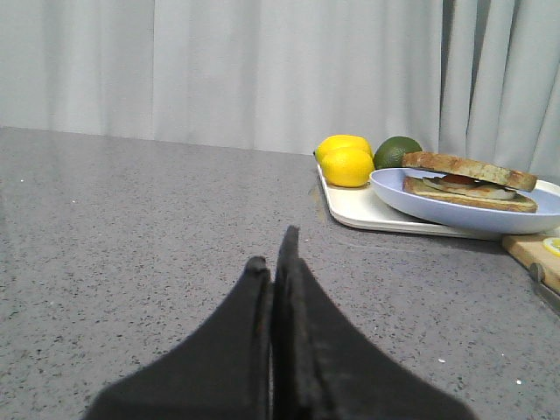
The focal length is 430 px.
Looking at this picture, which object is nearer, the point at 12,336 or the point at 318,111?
the point at 12,336

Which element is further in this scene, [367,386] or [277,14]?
[277,14]

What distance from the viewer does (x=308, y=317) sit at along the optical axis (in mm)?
80

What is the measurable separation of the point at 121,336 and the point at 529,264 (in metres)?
0.35

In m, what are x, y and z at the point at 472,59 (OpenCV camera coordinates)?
(0.331, -0.227, 0.748)

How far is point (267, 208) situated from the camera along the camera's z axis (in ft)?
1.62

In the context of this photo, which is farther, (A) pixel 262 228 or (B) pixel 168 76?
(B) pixel 168 76

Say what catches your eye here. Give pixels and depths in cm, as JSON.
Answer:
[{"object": "lime", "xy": [395, 151], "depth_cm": 63.6}, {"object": "egg-bearing slice", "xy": [468, 197], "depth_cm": 49.1}]

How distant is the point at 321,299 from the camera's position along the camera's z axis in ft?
0.29

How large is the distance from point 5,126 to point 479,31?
854 mm

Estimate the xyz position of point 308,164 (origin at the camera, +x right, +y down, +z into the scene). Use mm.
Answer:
(47, -45, 729)

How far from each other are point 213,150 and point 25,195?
34.0 cm

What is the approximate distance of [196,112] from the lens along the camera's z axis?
0.77 m

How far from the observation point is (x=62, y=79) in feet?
2.48

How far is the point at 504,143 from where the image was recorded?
2.624 ft

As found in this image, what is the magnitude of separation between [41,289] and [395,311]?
0.25m

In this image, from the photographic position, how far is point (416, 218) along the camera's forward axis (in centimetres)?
50.8

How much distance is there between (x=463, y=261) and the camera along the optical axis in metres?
0.41
